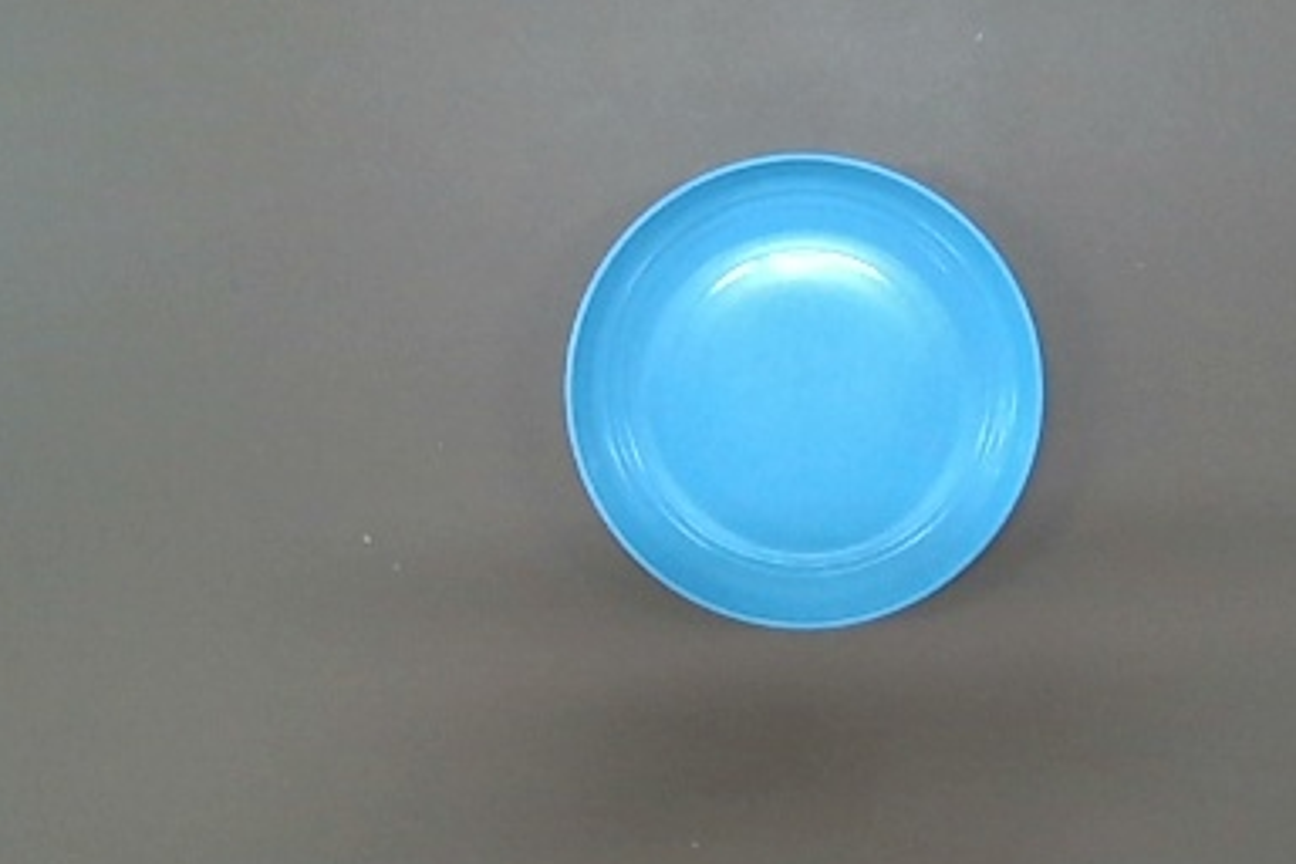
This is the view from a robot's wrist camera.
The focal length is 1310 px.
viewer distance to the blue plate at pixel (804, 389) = 561 millimetres
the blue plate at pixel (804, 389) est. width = 199 millimetres
